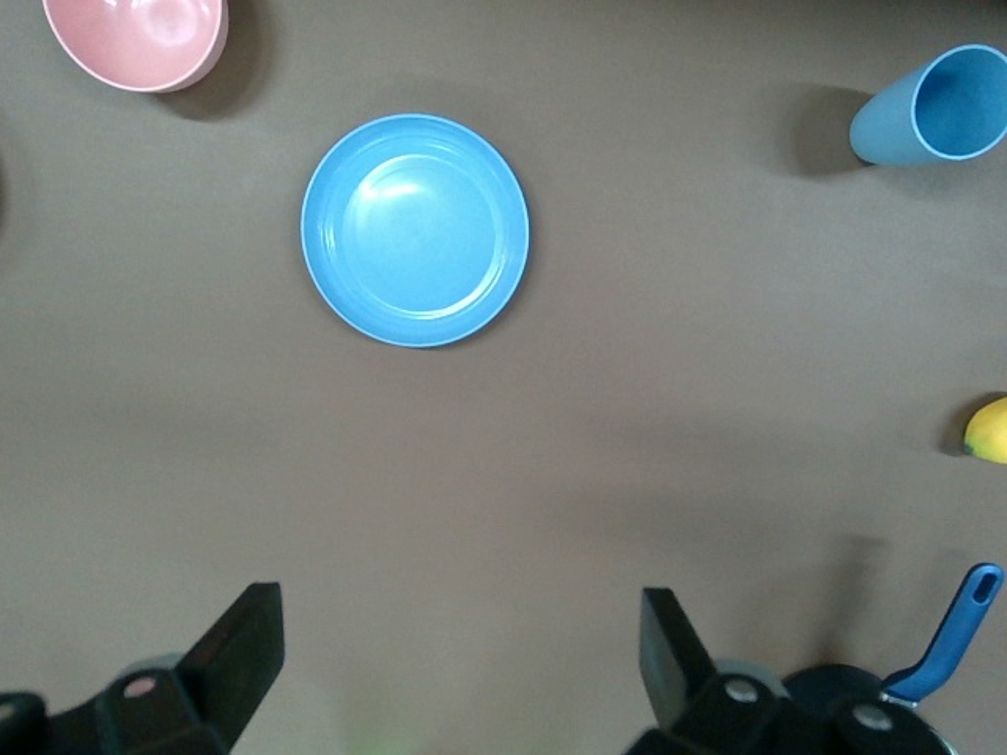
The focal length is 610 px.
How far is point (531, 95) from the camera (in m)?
0.532
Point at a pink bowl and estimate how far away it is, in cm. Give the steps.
Position in the image: (142, 46)
Edges: (63, 46), (222, 46)
Apparent span = 222 - 63 = 159 px
Physical span: about 12.3 cm
Depth = focal length * physical span / apparent span = 610 * 12.3 / 159 = 47.2 cm
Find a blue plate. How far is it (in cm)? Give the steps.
Position in the image: (414, 219)
Edges: (415, 115), (415, 346)
Apparent span = 346 - 115 = 231 px
Physical span: about 20.0 cm
Depth = focal length * physical span / apparent span = 610 * 20.0 / 231 = 52.8 cm
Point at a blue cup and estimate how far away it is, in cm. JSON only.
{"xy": [941, 114], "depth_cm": 50.6}
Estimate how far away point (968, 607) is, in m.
0.527
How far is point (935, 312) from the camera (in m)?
0.573
